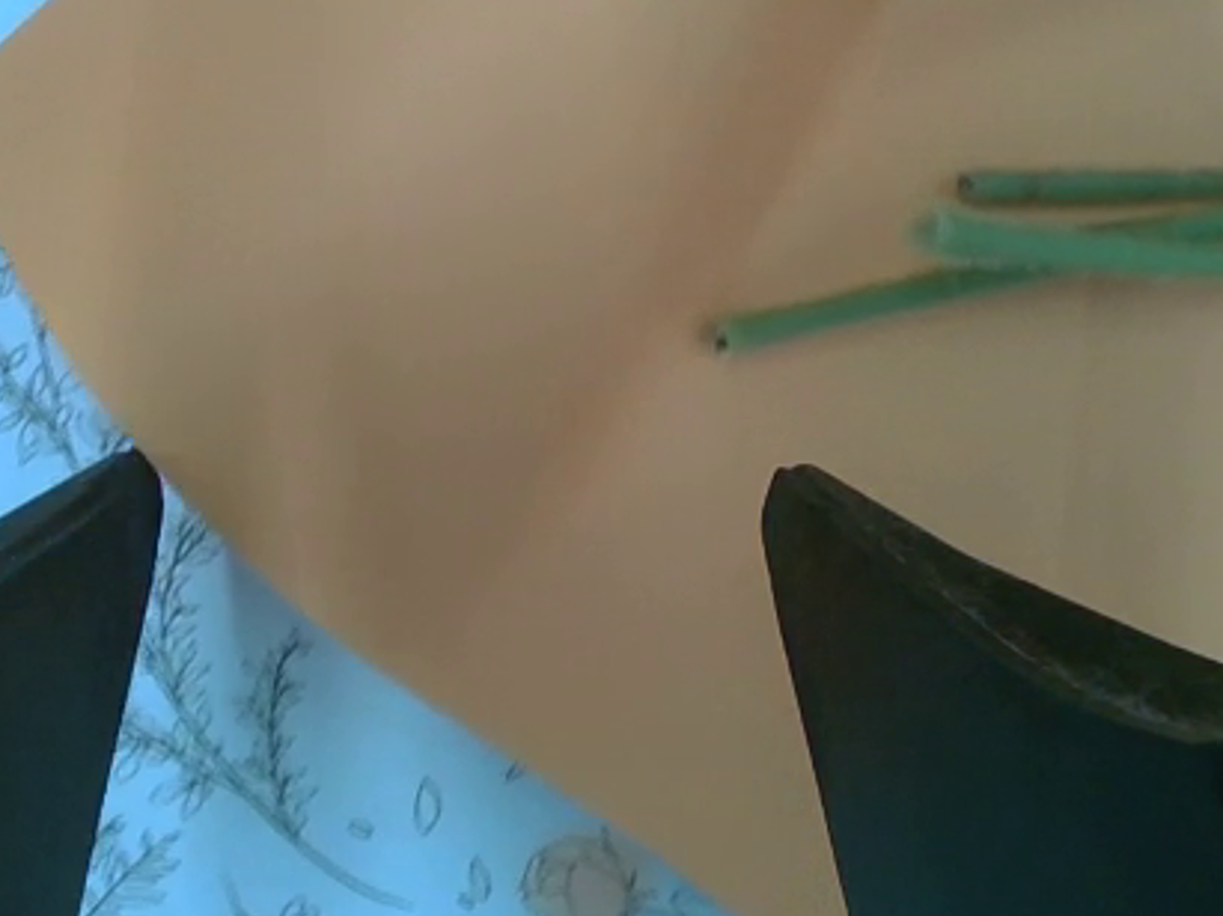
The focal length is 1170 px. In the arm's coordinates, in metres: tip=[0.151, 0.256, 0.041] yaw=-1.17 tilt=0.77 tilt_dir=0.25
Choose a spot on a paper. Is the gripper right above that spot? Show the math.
Paper: pixel (489, 75)
Going straight down, the gripper lands at: (434, 442)
Gap right in the picture ≈ 0.007 m
Gap up in the picture ≈ 0.055 m
Picture right, in the arm's axes = (cos(yaw), sin(yaw)) = (cos(-1.17), sin(-1.17)) = (0.390, -0.921)
Picture up, in the arm's axes = (-sin(yaw), cos(yaw)) = (0.921, 0.390)
Move = gap right * picture right + gap up * picture up = 0.007 * (0.390, -0.921) + 0.055 * (0.921, 0.390) = (0.053, 0.015) m
Goal = tip + move = (0.151, 0.256) + (0.053, 0.015) = (0.204, 0.271) m
Distance to move = sqrt(0.053^2 + 0.015^2) = 0.055 m
Lined up (within 0.02 m)? 0.055 >= 0.02, so no
